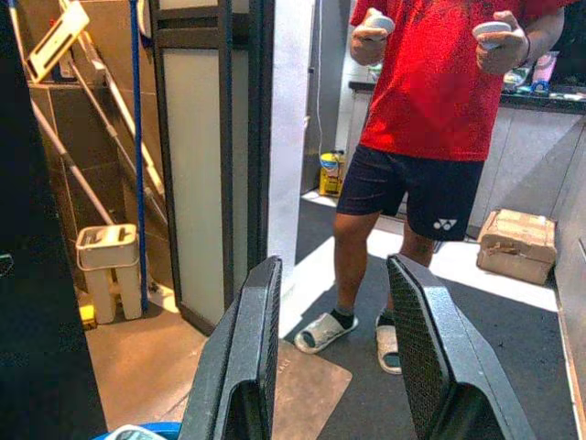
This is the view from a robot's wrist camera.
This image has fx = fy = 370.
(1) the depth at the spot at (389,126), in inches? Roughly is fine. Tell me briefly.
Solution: Along the camera's viewing axis, the spot at (389,126) is 41 inches out.
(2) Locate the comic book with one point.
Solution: I don't see the comic book anywhere in the frame.
